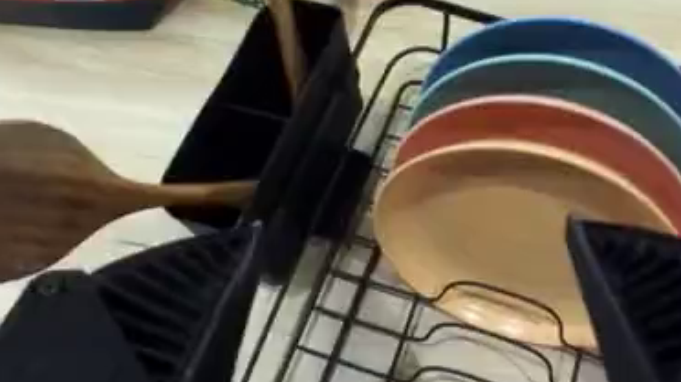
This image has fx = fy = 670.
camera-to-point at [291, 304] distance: 46.3 cm
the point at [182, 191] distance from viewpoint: 36.2 cm
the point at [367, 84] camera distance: 53.4 cm
